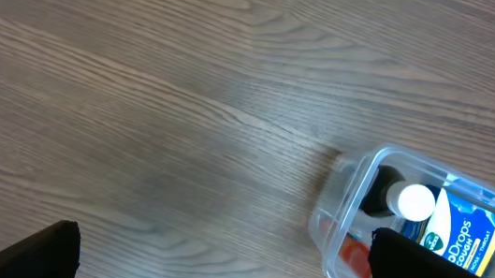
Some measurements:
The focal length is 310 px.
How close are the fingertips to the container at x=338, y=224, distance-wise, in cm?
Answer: About 20.5 cm
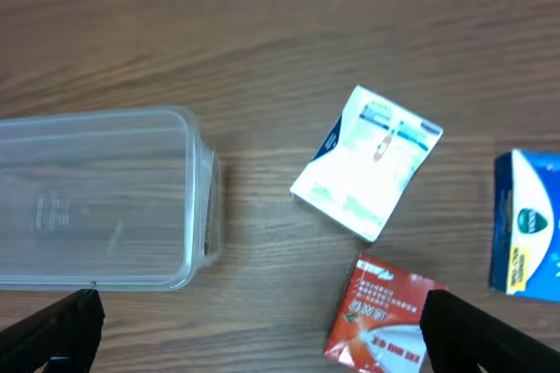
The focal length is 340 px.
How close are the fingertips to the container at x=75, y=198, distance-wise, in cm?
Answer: About 33.9 cm
